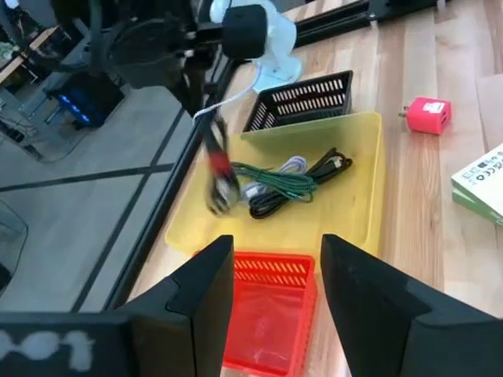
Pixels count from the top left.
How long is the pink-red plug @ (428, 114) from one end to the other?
5.4 cm or so.
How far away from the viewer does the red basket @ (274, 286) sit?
38.2 cm or so.
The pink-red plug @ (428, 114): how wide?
Close to 3.8 cm.
